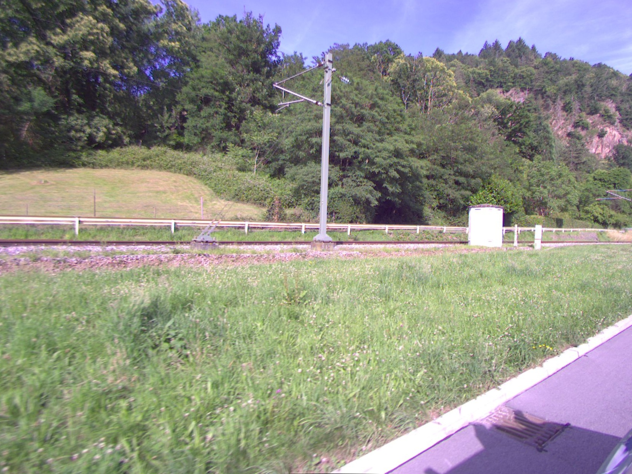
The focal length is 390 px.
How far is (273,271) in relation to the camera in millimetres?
8982

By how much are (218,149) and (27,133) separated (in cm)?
1899

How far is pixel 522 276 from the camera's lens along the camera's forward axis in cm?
985

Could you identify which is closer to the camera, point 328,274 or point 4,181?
point 328,274

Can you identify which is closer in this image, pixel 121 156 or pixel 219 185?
pixel 219 185

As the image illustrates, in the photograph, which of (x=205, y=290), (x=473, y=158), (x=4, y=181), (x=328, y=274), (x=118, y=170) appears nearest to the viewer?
(x=205, y=290)

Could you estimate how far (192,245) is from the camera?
12.5 metres

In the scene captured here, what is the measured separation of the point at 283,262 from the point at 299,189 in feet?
92.2

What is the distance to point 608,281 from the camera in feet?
30.2

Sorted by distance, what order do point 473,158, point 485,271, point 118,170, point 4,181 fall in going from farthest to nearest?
point 473,158, point 118,170, point 4,181, point 485,271

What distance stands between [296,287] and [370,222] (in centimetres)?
2870

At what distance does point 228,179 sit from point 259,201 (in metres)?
4.34

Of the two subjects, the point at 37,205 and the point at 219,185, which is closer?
the point at 37,205

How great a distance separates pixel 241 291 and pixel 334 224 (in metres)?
20.1

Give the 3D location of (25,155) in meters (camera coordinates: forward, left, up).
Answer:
(35.84, 25.77, 6.99)

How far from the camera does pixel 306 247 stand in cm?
1488

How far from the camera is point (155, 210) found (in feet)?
90.3

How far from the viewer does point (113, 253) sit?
32.8 feet

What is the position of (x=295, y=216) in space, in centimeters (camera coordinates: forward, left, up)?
(2901, 150, 144)

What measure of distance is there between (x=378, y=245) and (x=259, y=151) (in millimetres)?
28947

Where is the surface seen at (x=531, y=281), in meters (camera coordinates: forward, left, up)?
(9.34, -5.25, -1.04)

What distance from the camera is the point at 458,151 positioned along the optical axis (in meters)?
41.9

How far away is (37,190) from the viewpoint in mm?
28502
